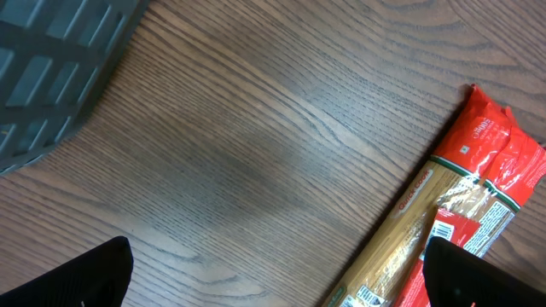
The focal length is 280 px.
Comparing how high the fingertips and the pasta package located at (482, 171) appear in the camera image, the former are lower.
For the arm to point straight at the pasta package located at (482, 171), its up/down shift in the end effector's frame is 3.1 centimeters down.
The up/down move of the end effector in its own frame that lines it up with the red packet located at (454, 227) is 6.8 centimeters down.
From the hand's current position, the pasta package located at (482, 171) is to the right.
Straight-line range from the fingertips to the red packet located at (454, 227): 17.7 centimeters.
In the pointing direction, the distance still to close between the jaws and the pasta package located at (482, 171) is 11.1 centimeters.
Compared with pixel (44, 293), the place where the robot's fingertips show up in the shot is higher.
